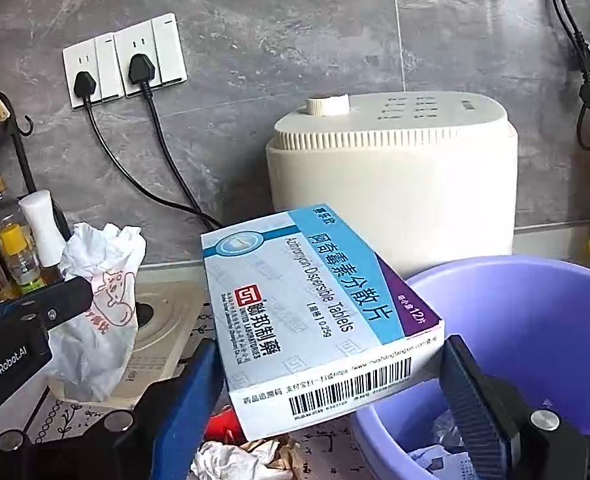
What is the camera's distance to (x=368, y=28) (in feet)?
1.361

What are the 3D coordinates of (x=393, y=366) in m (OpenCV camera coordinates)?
(0.027, 0.036, 0.107)

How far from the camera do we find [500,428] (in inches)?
2.70

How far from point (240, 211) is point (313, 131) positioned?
0.277 meters

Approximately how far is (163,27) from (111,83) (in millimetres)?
100

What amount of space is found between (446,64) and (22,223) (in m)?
0.611

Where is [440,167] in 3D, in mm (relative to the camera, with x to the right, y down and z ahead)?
(93, -47, 244)

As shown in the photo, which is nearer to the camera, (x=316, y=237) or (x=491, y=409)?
(x=491, y=409)

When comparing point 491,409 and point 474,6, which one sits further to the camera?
point 474,6

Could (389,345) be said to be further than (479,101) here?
No

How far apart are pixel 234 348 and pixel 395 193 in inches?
7.06

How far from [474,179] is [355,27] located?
0.272 metres

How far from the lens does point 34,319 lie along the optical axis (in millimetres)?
124

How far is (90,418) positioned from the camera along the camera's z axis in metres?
0.388

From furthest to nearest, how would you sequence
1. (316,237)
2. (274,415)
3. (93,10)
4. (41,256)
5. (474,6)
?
(41,256)
(93,10)
(474,6)
(316,237)
(274,415)

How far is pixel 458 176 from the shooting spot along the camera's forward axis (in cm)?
24.6

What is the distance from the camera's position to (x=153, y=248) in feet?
1.880

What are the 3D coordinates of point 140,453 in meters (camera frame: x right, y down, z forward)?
(-0.032, 0.043, 0.070)

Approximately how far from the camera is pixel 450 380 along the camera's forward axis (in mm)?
103

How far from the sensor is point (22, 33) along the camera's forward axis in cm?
43.1

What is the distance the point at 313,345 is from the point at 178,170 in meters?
0.454

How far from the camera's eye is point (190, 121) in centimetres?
48.4

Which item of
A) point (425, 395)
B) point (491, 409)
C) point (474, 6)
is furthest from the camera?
point (474, 6)
